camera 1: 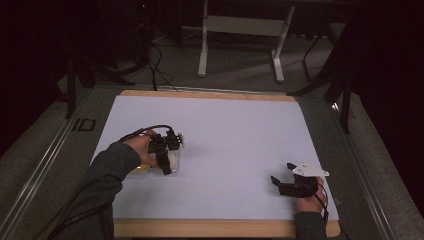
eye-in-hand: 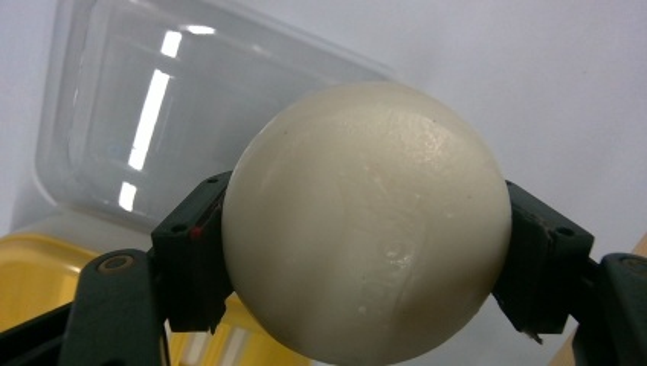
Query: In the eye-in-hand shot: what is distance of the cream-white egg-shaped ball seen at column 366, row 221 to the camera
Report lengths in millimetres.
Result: About 70 millimetres from the camera.
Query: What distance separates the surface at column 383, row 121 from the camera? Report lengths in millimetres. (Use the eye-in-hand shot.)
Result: 68 millimetres.
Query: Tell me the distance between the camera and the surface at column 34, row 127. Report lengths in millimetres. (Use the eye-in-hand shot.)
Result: It's about 138 millimetres away.
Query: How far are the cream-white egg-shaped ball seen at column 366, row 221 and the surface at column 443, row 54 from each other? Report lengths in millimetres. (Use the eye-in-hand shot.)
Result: Just about 98 millimetres.
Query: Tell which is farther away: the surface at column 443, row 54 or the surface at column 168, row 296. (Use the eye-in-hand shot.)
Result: The surface at column 443, row 54, it's more distant.
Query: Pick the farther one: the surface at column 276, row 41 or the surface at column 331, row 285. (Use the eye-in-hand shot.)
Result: Probably the surface at column 276, row 41.
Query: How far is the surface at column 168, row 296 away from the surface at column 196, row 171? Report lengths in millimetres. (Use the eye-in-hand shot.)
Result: 84 millimetres
